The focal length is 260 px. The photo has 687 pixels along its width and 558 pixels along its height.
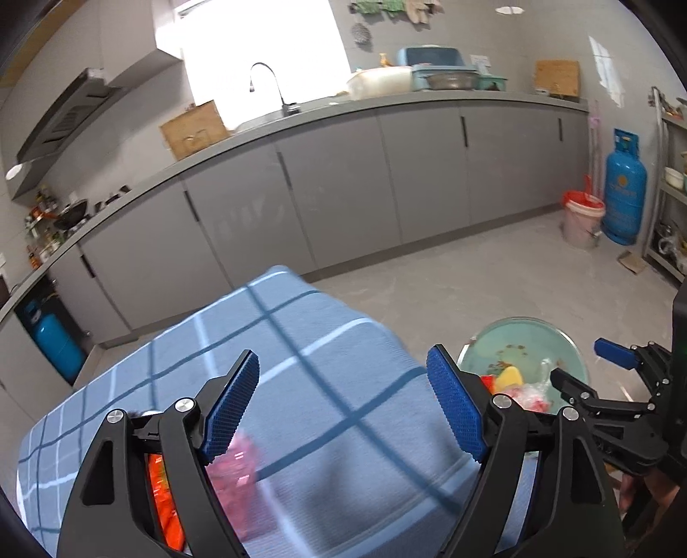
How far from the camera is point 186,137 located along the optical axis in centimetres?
113.3

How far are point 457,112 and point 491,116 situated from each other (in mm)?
217

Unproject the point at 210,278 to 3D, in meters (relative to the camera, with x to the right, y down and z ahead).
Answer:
(-0.642, -0.016, 1.196)

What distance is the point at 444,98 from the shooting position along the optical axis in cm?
89.5

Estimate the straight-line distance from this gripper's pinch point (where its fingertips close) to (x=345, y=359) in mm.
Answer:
156

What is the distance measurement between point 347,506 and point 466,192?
1.352 meters

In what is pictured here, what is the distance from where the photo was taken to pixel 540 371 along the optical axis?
34.9 centimetres

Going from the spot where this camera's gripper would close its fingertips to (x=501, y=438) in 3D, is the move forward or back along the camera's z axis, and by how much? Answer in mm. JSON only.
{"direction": "back", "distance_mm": 78}

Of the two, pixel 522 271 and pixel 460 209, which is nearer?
pixel 522 271

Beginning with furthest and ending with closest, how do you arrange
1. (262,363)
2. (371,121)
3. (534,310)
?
(371,121) > (534,310) > (262,363)

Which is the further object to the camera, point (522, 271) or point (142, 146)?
point (142, 146)

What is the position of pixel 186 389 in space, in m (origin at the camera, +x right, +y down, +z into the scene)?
(-0.203, 0.141, 0.283)

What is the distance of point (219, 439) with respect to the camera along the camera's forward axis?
65mm

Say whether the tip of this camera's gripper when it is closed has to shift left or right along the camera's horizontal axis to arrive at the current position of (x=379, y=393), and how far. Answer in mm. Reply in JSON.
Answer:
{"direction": "right", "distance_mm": 36}

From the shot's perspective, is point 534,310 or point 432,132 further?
point 432,132

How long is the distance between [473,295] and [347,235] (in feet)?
2.036

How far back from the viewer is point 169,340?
37.2 centimetres

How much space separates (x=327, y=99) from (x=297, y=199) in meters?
0.780

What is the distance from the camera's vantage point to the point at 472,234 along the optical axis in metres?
1.328

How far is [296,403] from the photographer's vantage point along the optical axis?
0.806 feet

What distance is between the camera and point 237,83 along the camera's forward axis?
1180 mm

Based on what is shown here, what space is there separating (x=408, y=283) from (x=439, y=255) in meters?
0.260

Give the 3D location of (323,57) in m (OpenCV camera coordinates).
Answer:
(-0.108, -1.351, 1.173)

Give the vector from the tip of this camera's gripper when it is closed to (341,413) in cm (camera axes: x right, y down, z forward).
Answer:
(0.1, 8.7, 9.5)

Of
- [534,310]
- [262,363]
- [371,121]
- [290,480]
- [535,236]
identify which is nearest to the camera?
[290,480]

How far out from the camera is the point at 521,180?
46.26 inches

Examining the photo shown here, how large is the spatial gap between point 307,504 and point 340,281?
1154 mm
